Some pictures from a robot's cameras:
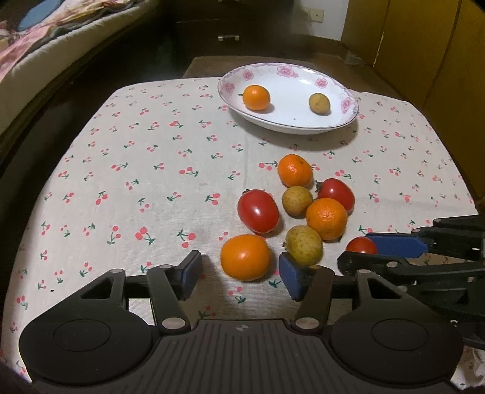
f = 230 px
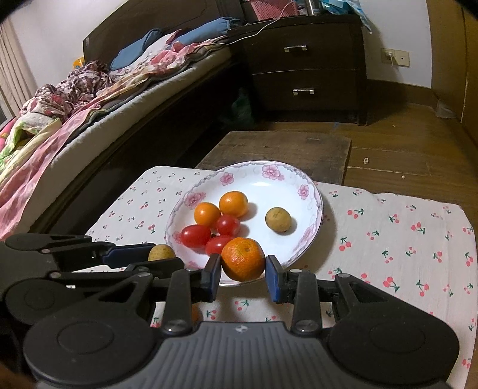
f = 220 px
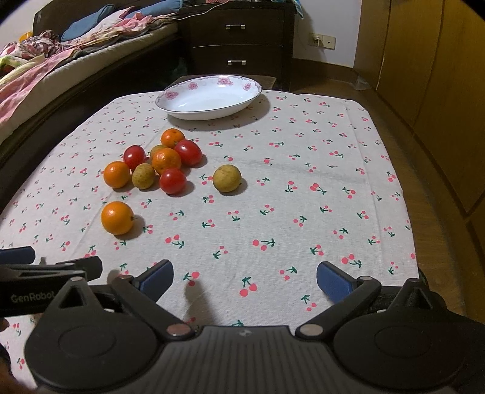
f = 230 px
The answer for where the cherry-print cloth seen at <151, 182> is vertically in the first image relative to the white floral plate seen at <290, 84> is down.
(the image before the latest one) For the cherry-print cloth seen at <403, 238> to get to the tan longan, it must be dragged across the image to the left.
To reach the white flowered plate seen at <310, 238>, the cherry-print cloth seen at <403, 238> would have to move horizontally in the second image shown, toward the left.
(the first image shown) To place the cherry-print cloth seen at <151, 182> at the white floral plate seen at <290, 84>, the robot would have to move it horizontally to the right in the image.
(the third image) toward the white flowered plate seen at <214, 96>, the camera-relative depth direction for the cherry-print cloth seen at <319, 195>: farther
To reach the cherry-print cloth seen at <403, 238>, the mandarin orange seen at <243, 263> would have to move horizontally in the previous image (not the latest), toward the right.
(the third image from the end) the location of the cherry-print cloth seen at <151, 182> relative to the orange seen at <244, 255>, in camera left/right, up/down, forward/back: 3.6 inches left, 2.1 inches up and 2.7 inches forward
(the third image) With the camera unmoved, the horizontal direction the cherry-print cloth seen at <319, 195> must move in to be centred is left.
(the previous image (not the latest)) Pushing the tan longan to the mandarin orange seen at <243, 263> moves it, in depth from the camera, closer
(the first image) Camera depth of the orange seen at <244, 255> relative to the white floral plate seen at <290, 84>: closer.
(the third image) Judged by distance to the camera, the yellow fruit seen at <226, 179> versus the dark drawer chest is closer.
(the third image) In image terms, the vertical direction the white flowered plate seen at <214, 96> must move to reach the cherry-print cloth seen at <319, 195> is down.
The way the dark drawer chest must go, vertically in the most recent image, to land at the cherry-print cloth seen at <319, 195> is down.
